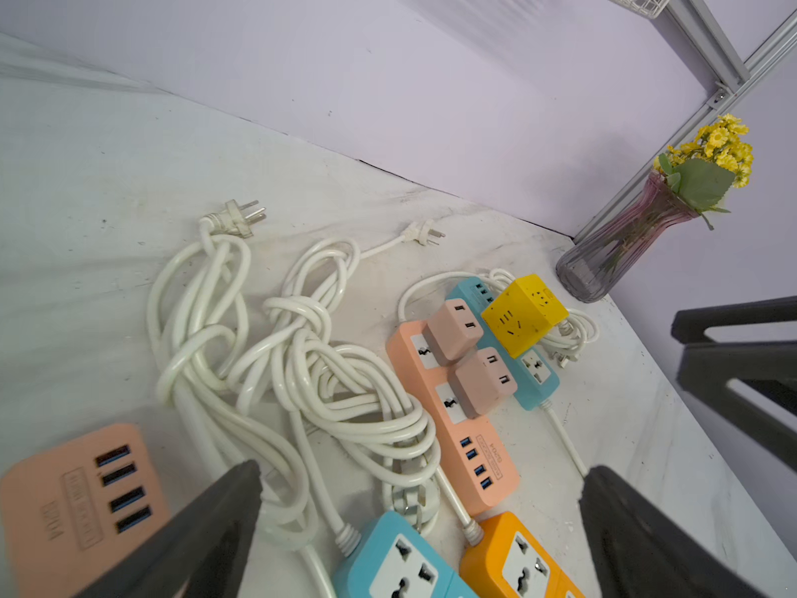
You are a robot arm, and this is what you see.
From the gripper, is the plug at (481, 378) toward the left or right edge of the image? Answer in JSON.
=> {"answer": "right"}
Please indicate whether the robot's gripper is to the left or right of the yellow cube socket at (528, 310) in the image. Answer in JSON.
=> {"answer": "left"}
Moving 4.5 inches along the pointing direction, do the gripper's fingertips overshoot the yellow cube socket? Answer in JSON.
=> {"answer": false}
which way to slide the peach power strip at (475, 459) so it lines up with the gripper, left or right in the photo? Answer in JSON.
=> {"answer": "left"}
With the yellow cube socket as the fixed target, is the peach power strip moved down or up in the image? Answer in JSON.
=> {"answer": "up"}
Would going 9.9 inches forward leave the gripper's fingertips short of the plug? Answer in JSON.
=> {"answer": false}
